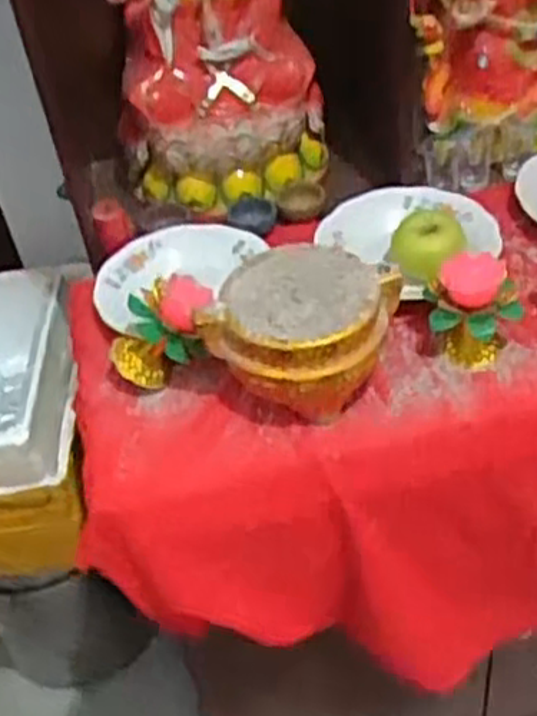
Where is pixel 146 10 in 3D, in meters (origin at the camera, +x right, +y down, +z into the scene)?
(-0.140, -0.401, 1.077)

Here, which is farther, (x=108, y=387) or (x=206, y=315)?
(x=108, y=387)

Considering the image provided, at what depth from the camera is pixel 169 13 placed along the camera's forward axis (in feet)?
3.512

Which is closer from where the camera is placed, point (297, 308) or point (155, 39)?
point (297, 308)

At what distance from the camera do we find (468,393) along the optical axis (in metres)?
0.889

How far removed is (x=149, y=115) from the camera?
1112mm

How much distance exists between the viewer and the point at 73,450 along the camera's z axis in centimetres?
104.7

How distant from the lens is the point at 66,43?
1020 millimetres

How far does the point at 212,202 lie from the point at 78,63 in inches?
9.10

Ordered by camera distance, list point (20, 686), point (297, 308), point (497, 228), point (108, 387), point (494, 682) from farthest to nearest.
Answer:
point (20, 686) → point (494, 682) → point (497, 228) → point (108, 387) → point (297, 308)

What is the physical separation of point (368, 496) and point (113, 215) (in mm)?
448

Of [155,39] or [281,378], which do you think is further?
[155,39]

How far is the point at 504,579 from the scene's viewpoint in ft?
3.287

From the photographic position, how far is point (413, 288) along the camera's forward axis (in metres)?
0.957

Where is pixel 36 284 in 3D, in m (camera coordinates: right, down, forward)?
(-0.333, -0.106, 1.347)

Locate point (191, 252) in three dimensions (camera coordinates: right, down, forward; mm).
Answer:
(-90, -124, 1096)

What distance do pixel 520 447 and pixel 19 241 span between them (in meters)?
1.081

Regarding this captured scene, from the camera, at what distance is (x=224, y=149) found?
1.117 meters

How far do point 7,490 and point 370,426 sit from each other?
45.7 centimetres

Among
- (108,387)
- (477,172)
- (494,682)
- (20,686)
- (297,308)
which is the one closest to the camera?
(297,308)

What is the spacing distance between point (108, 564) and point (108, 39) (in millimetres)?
591

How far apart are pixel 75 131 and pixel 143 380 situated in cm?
35.8

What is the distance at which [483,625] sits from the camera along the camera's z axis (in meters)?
1.035
